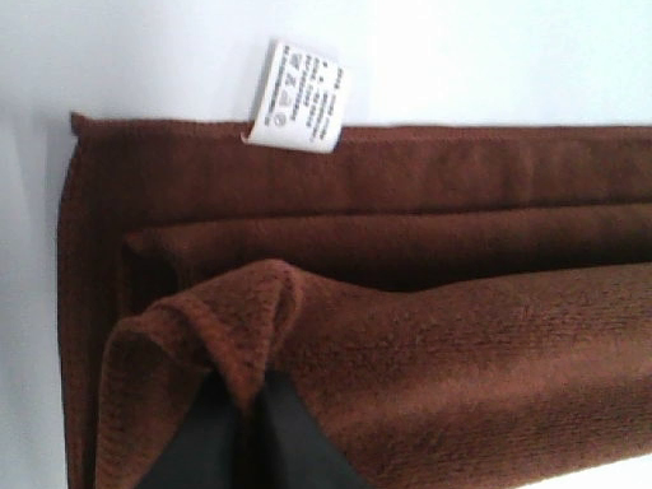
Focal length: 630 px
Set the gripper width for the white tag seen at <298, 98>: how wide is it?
2.9 centimetres.
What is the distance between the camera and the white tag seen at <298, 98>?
20.4 centimetres.
